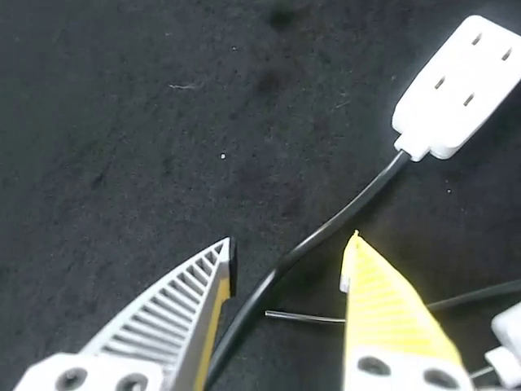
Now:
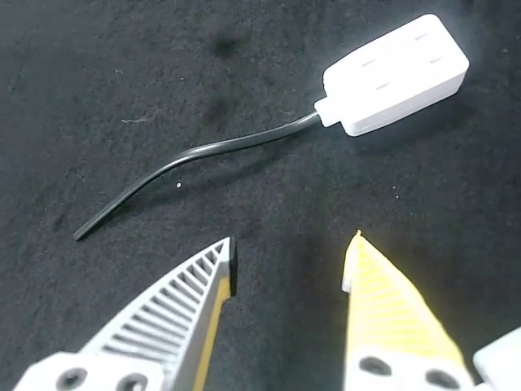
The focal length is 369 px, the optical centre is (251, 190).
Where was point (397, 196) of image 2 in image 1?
[450, 190]
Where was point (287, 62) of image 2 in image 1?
[346, 40]
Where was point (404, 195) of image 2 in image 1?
[458, 190]
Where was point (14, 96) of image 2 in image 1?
[59, 49]
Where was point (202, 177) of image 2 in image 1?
[246, 151]
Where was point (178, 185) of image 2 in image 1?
[222, 156]
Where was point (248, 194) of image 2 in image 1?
[293, 172]
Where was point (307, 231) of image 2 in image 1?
[351, 216]
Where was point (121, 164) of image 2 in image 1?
[165, 128]
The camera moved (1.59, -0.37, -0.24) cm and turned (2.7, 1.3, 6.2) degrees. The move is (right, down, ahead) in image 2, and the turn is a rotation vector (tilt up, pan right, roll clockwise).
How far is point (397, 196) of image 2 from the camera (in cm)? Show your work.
Match in image 1: (450, 190)
Lens distortion: small
Without the rotation = (450, 190) rotated by (-2.7, -1.3, -6.2) degrees = (439, 186)
Disparity in x = 439 - 397 = 42 px
Pixels from centre = 439 - 251 = 188 px
Depth = (focal length × move right - pixels from centre × move ahead) / disparity = (369 × 1.59 - 188 × (-0.24)) / 42 = (586.71 - (-45.12)) / 42 = 631.83 / 42 = 15.0 cm
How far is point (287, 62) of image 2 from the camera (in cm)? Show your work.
Match in image 1: (346, 40)
Lens distortion: small
Without the rotation = (346, 40) rotated by (-2.7, -1.3, -6.2) degrees = (320, 52)
Disparity in x = 320 - 287 = 33 px
Pixels from centre = 320 - 251 = 69 px
Depth = (focal length × move right - pixels from centre × move ahead) / disparity = (369 × 1.59 - 69 × (-0.24)) / 33 = (586.71 - (-16.56)) / 33 = 603.27 / 33 = 18.3 cm
